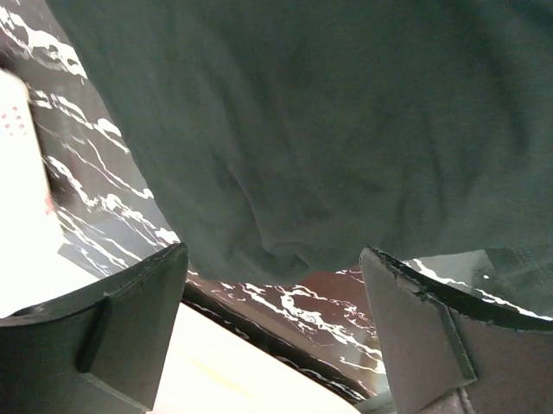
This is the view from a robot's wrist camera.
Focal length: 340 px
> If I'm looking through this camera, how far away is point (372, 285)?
132mm, roughly.
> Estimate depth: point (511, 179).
I'd estimate 177mm.
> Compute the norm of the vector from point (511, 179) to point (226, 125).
~175mm
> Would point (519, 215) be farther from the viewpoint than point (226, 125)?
nope
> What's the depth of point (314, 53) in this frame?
It's about 178mm away.
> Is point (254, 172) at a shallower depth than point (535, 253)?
nope
